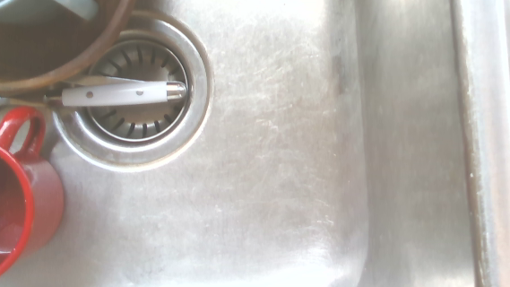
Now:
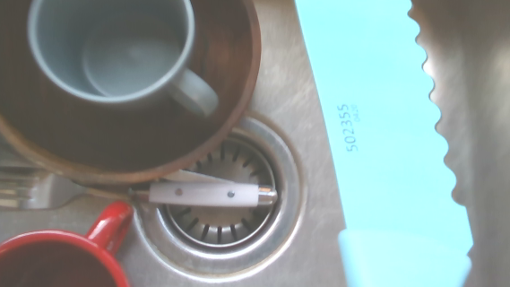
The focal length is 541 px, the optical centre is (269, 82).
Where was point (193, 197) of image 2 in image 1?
[104, 98]
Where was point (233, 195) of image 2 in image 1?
[142, 93]
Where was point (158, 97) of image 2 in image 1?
[29, 5]
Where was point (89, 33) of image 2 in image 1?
out of view
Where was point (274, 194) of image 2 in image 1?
[184, 88]
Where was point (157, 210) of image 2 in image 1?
[76, 113]
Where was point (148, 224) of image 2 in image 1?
[69, 126]
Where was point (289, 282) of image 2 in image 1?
[203, 164]
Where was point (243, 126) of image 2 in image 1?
[148, 28]
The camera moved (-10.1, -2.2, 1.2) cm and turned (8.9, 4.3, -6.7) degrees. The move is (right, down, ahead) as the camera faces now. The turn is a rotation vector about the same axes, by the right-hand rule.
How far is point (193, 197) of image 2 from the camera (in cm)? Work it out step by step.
Same point in image 1: (104, 98)
Lens distortion: small
Without the rotation = (104, 98) rotated by (-8.9, -4.3, 6.7) degrees = (50, 162)
Shift in x = 50 - 193 = -143 px
Pixels from centre = 50 - 269 = -219 px
Depth = (focal length * move right - pixels from centre * move ahead) / shift = (541 * (-10.1) - (-219) * 1.2) / (-143) = (-5464.1 - (-262.8)) / (-143) = -5201.3 / (-143) = 36.4 cm
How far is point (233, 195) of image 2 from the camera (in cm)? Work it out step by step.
Same point in image 1: (142, 93)
Lens distortion: small
Without the rotation = (142, 93) rotated by (-8.9, -4.3, 6.7) degrees = (91, 161)
Shift in x = 91 - 233 = -142 px
Pixels from centre = 91 - 269 = -178 px
Depth = (focal length * move right - pixels from centre * move ahead) / shift = (541 * (-10.1) - (-178) * 1.2) / (-142) = (-5464.1 - (-213.6)) / (-142) = -5250.5 / (-142) = 37.0 cm
